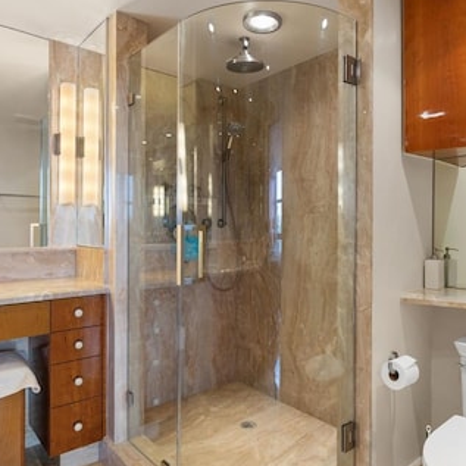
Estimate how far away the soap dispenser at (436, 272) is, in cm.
195.8
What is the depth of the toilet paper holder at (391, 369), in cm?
168.0
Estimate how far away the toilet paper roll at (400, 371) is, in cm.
167.1
